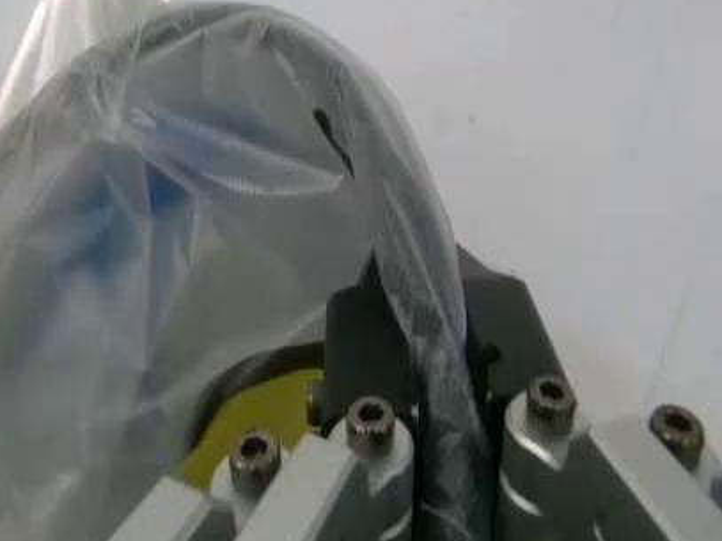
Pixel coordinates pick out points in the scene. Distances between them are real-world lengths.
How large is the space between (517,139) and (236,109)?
0.809 ft

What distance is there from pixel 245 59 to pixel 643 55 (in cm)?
27.8

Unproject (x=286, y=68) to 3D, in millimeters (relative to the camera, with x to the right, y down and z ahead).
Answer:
(-18, -35, 133)

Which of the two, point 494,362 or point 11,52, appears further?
point 11,52

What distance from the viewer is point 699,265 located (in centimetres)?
35.9

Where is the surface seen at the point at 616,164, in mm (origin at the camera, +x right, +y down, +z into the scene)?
(155, -49, 351)

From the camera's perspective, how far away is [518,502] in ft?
0.308

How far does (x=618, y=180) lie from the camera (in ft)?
1.157

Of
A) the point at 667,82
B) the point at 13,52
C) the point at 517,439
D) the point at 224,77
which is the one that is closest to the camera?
the point at 517,439

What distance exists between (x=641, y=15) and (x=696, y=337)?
0.159m

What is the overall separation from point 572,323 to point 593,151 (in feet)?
0.283

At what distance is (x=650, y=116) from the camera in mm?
340

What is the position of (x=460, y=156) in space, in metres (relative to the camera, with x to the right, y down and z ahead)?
(0.062, -0.054, 0.364)

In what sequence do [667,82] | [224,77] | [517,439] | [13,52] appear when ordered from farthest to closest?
[13,52] → [667,82] → [224,77] → [517,439]

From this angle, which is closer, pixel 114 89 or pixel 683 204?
pixel 114 89

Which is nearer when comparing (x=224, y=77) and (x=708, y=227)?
(x=224, y=77)

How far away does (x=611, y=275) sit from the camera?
1.211 feet

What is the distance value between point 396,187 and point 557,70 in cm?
26.4

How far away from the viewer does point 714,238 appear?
0.353 meters

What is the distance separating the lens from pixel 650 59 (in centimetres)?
33.2

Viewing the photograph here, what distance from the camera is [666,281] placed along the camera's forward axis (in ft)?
1.196

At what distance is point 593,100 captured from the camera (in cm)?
34.3

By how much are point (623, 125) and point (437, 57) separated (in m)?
0.115
